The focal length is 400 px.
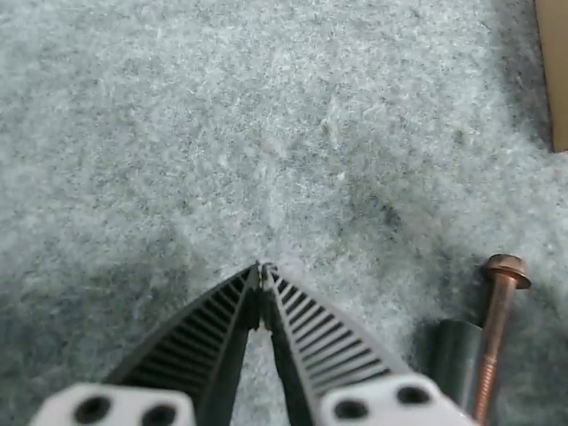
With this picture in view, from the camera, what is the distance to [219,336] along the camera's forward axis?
0.317ft

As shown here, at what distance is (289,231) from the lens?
16.4 cm

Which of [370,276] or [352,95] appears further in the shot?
[352,95]

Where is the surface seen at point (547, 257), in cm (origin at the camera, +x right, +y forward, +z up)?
(11.9, 18.2, -2.0)

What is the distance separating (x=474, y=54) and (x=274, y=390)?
202 millimetres

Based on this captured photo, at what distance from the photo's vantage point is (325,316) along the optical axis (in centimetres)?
10.1

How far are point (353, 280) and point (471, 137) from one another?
3.92 inches

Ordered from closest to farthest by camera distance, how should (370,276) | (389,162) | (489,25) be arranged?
(370,276), (389,162), (489,25)

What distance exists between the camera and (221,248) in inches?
6.16

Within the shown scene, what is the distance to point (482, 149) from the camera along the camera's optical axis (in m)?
0.198

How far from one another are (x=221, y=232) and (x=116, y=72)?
86mm

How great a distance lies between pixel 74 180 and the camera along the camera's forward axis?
15.5 centimetres

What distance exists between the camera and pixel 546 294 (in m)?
0.175

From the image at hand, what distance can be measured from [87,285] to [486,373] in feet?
0.490

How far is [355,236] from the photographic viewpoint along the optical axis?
0.554 ft

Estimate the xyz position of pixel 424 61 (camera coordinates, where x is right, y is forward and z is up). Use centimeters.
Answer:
(7.5, 21.3, 8.0)

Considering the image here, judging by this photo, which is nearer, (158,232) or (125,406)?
(125,406)
